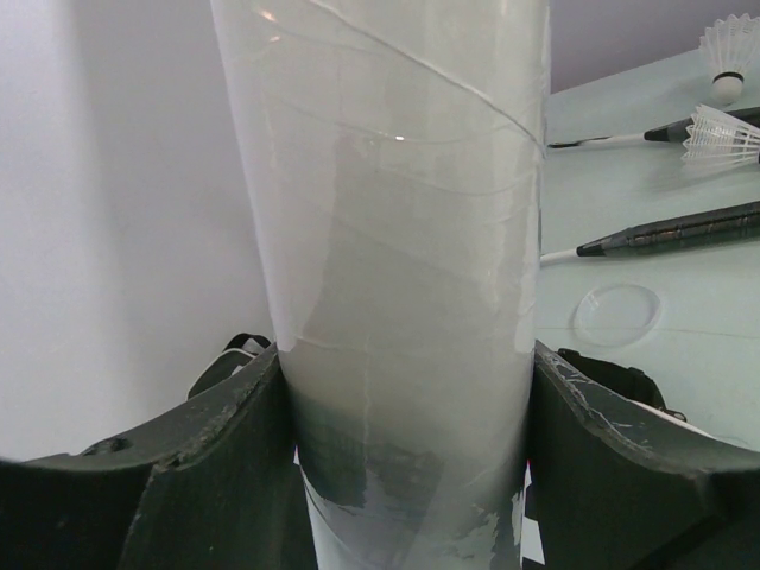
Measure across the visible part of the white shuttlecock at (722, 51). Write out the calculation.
True size ≈ 5.3 cm
Opposite edges: (701, 41), (749, 65)
Size in the image = √((749 − 701)² + (65 − 41)²) = 54 px
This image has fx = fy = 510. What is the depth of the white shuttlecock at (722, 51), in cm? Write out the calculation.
Depth = focal length × true size / size in the image = 510 × 5.3 / 54 = 50.1 cm
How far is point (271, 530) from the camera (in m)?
0.11
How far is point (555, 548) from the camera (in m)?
0.11
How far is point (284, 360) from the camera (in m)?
0.11
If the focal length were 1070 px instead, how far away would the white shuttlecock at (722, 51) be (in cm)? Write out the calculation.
Depth = focal length × true size / size in the image = 1070 × 5.3 / 54 = 105.0 cm
